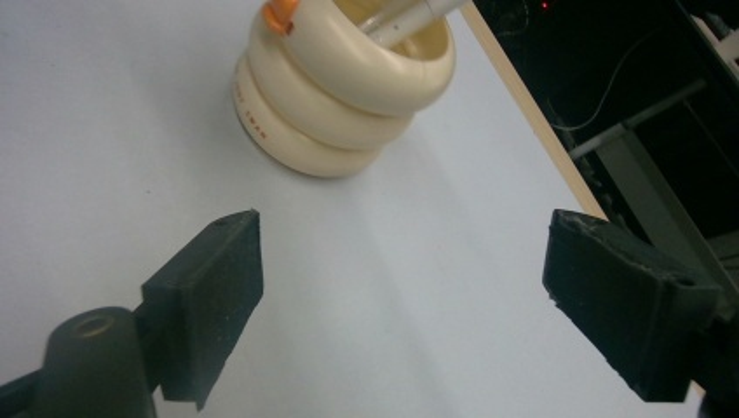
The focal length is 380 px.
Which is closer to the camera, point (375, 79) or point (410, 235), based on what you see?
point (375, 79)

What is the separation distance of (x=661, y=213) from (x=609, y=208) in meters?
0.172

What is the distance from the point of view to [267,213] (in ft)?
0.688

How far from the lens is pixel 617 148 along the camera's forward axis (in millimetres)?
1452

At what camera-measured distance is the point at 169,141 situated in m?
0.198

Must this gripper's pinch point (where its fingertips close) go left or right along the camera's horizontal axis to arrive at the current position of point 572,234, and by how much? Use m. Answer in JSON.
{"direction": "right", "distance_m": 0.037}

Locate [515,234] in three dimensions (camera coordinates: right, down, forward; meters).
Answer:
(0.124, 0.022, 0.320)

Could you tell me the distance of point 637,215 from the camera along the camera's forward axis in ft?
4.815

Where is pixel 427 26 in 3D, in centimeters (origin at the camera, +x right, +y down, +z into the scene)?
(3.3, -10.2, 21.3)

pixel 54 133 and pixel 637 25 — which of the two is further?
pixel 637 25

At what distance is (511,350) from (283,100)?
22.0 cm

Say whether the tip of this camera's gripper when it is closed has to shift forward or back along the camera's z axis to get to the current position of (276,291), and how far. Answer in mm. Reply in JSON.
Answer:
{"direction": "forward", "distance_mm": 81}

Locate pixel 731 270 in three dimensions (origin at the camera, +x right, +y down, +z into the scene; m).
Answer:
(1.241, 0.214, 1.290)

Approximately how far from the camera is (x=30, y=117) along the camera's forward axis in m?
0.169

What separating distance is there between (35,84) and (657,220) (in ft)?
5.789

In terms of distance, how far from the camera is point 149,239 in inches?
6.82

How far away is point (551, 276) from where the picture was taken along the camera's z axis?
0.092 m

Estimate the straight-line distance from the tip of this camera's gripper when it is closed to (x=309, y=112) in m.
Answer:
0.097

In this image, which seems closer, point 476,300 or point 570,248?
point 570,248

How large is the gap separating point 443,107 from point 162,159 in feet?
0.797

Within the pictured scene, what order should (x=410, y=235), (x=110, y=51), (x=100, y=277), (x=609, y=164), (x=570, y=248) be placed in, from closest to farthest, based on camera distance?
(x=570, y=248)
(x=100, y=277)
(x=110, y=51)
(x=410, y=235)
(x=609, y=164)

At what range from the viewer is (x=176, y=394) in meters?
0.066

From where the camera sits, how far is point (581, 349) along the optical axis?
30.1 cm

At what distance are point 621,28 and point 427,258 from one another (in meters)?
1.563

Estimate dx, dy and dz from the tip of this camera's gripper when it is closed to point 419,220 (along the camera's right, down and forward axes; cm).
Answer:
(2.7, 0.2, 15.6)

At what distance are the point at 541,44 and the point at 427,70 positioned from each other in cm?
168.6

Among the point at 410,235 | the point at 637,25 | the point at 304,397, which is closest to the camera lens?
the point at 304,397
